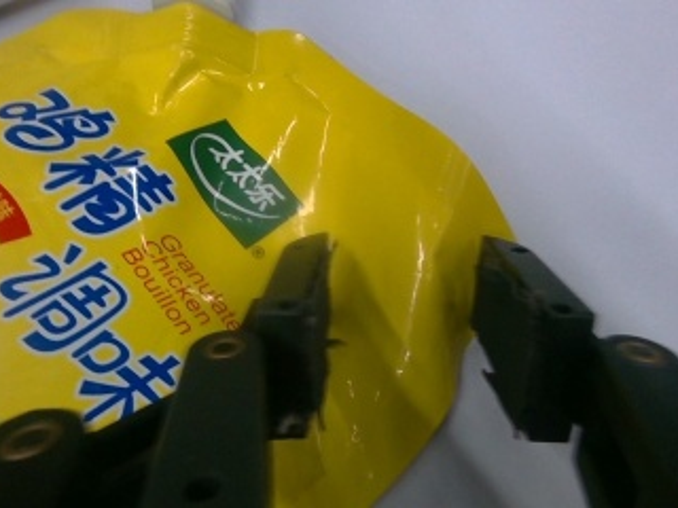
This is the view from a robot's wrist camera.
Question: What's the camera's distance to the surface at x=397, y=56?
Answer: 0.143 m

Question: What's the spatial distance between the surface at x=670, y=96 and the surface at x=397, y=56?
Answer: 0.084 m

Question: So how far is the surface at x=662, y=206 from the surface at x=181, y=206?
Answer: 0.126 m

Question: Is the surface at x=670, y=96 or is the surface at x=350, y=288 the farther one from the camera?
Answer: the surface at x=670, y=96

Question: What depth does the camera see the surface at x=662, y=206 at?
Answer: 0.122 m

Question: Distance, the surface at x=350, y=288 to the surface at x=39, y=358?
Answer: 0.062 m

